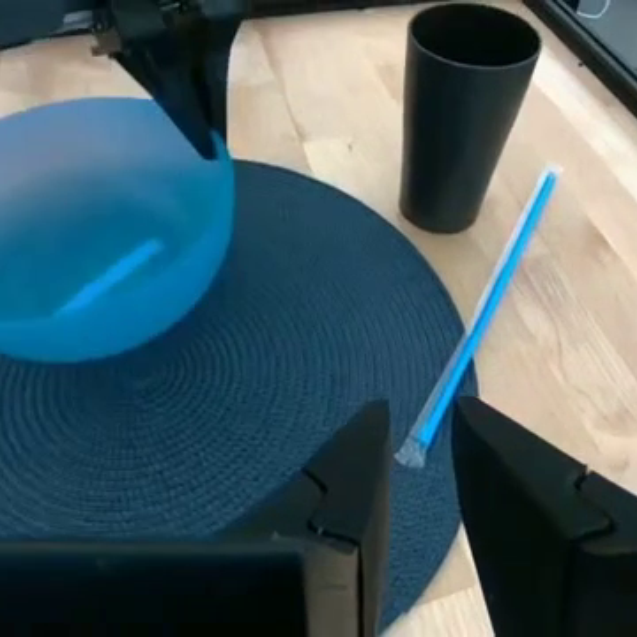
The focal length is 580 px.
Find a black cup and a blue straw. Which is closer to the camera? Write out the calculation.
Black cup: pixel (473, 43), depth ≈ 35.5 cm
Blue straw: pixel (422, 436), depth ≈ 30.3 cm
Compare the depths: 30.3 < 35.5
Closer to the camera: blue straw
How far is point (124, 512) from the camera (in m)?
0.275
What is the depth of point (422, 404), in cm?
31.7
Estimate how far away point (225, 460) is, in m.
0.293
